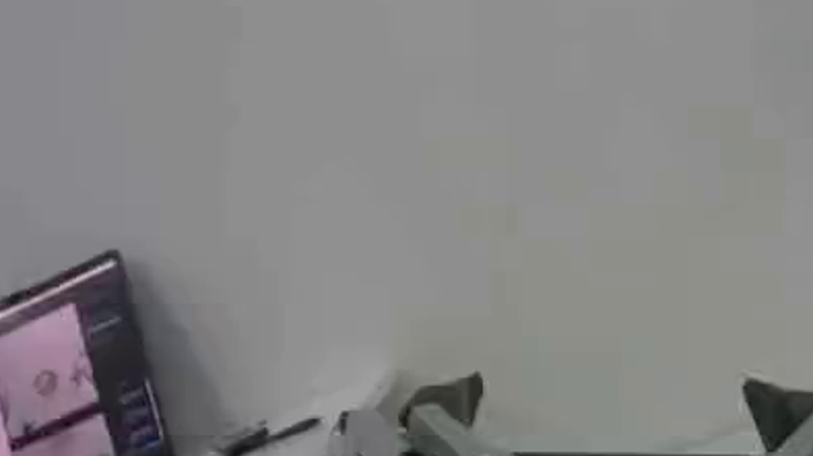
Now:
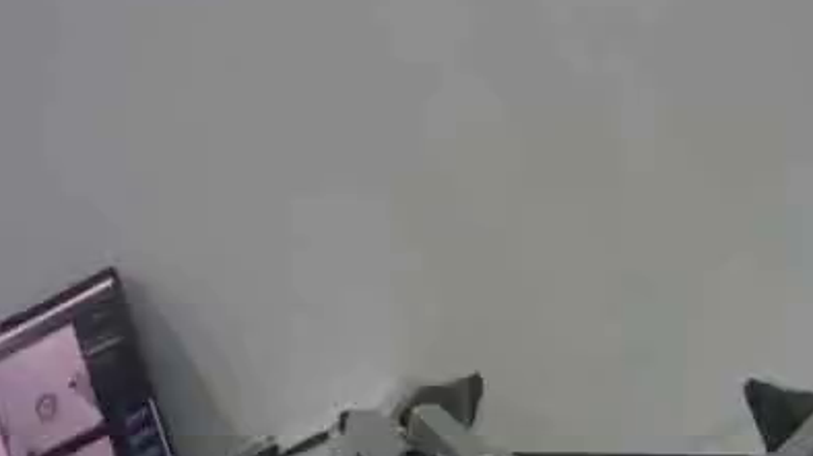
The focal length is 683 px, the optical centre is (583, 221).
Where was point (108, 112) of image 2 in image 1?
[118, 98]
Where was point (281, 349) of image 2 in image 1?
[276, 336]
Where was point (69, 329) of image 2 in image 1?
[70, 307]
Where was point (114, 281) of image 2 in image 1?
[116, 263]
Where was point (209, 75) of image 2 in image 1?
[218, 66]
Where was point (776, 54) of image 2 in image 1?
[768, 71]
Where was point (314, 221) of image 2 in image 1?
[314, 213]
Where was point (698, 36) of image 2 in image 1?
[693, 50]
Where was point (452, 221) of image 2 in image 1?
[448, 219]
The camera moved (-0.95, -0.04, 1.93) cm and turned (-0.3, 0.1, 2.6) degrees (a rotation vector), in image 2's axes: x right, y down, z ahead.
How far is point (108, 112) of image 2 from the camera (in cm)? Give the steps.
Same point in image 1: (118, 98)
Lens distortion: small
Corrected for the turn = (118, 98) rotated by (0.3, -0.1, -2.6) degrees = (111, 115)
Shift in x = 111 - 108 = 3 px, too small to triangulate
Depth by eye ~ 74.1 cm
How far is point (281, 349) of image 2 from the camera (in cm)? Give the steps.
Same point in image 1: (276, 336)
Lens distortion: small
Corrected for the turn = (276, 336) rotated by (0.3, -0.1, -2.6) degrees = (280, 346)
Shift in y = 346 - 349 = -3 px, too small to triangulate
Depth by eye ~ 76.7 cm
